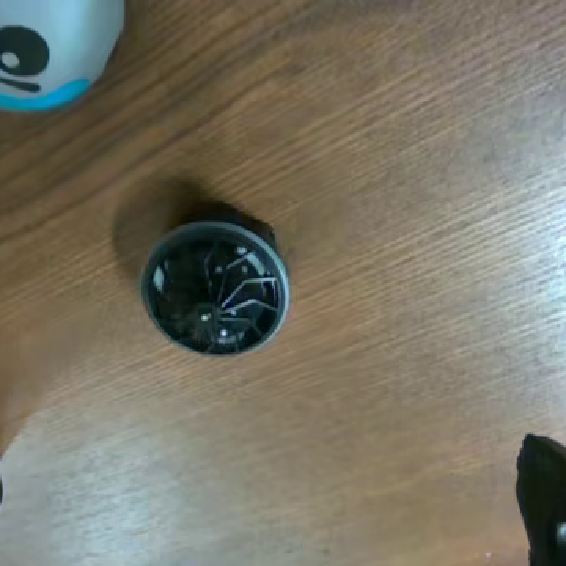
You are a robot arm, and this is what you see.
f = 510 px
### If the black round disc toy located at [214, 283] slid steadily leftward across the picture while the blue toy located at [16, 52] stayed put, would their side-to-side gap shrink at first?
A: yes
B: no
A

### Which way would a fan aimed from the black round disc toy located at [214, 283] at the blue toy located at [16, 52] push the air, right or left as seen by the camera?
A: left
B: right
A

